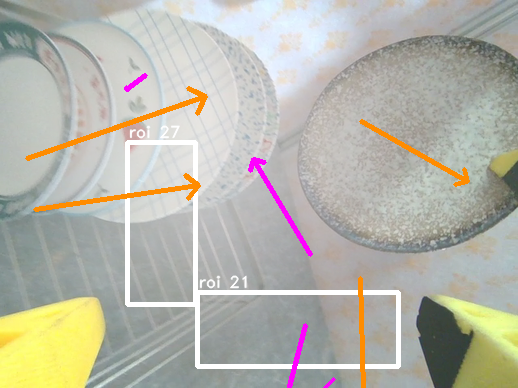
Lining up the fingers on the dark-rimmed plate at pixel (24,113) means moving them 217 mm left and 13 mm up.
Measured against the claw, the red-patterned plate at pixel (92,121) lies left.
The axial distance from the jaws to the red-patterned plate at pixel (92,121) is 232 mm.
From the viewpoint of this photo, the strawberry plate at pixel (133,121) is 327 mm away.
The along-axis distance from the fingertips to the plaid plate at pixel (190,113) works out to 299 mm.
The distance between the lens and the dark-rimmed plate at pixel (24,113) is 290 mm.
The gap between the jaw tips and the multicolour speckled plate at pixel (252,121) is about 324 mm.
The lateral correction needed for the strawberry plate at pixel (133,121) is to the left.
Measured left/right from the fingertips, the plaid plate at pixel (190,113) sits 80 mm left.
